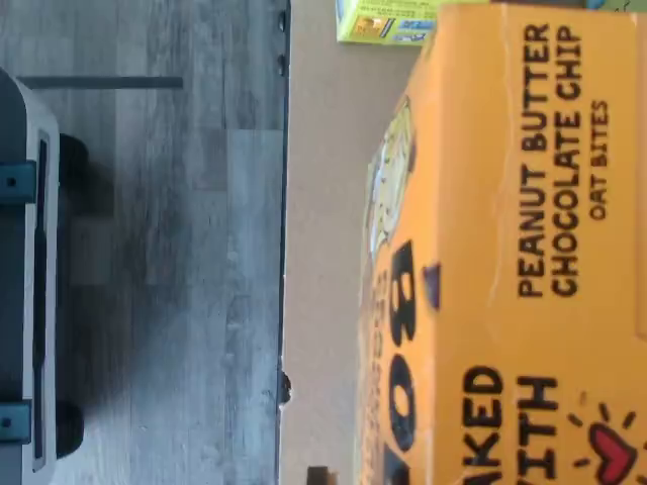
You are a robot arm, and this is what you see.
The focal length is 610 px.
Estimate depth: the point at (166,316).
95.0cm

I need to know which is nearer the camera, the point at (333,115) or the point at (124,419).
The point at (333,115)

Checking: how far is the point at (390,21) from my camera right now?
23.0cm

What's the spatial distance between the point at (354,338) and the point at (166,316)?
75.4cm

The point at (57,151) and the point at (354,338): which is further from the camera?
The point at (57,151)

Give me the range from the camera to the point at (307,94).
25.2cm

